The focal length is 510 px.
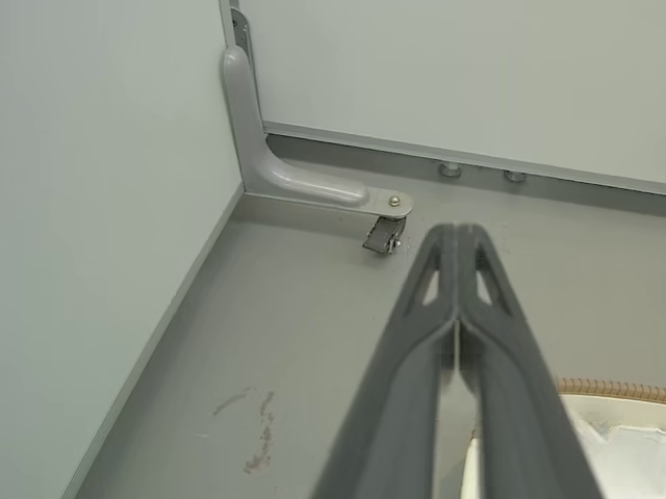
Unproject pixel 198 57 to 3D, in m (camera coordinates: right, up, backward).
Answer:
(-0.121, 0.177, -0.485)

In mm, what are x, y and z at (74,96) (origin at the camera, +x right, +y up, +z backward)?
(-159, 97, -347)

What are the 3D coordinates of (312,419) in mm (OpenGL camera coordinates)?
(-17, -171, -540)

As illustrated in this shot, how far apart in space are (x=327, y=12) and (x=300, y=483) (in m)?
0.51

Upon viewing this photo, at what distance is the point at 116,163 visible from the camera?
404 mm

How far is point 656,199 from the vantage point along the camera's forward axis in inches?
29.19

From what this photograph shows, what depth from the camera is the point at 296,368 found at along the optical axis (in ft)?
1.90

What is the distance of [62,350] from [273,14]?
1.421 ft

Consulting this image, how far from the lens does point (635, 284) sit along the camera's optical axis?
2.073 ft

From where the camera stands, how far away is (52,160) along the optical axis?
13.42 inches

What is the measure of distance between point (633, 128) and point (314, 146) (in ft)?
1.58

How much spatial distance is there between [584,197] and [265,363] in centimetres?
53.6

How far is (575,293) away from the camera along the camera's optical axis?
62.4 centimetres

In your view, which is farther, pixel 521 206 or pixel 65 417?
pixel 521 206

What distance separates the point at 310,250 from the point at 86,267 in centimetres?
32.7

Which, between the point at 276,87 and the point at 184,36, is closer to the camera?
the point at 184,36

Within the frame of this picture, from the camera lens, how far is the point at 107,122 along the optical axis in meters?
0.38

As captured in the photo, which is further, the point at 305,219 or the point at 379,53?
the point at 305,219

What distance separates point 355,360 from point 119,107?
1.120ft

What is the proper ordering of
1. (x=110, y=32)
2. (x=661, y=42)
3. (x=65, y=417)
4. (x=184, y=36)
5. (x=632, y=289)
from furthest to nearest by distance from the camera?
(x=632, y=289) → (x=661, y=42) → (x=184, y=36) → (x=65, y=417) → (x=110, y=32)

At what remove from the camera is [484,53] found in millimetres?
584

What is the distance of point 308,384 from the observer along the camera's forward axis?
0.56 m

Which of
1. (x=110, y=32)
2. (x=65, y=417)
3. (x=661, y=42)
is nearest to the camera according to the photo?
(x=110, y=32)
